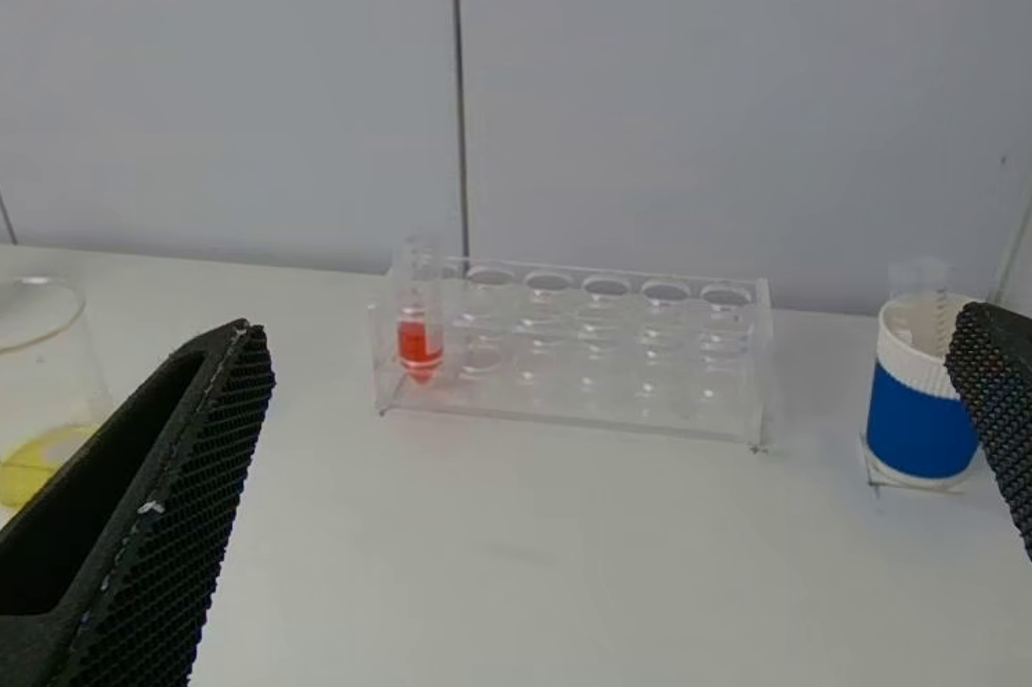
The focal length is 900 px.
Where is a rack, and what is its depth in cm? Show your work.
Pixel: (573, 347)
Endpoints: (369, 324), (770, 365)
Span in the image = sqrt((770 - 369)^2 + (365 - 324)^2) = 403 px
Actual span ≈ 25.4 cm
Distance = focal length * actual span / span in the image = 900 * 25.4 / 403 = 56.7 cm
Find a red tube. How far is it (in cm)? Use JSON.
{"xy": [419, 337], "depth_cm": 54.4}
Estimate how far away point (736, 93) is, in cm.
61.1
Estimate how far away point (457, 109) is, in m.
0.646
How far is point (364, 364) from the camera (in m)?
0.609
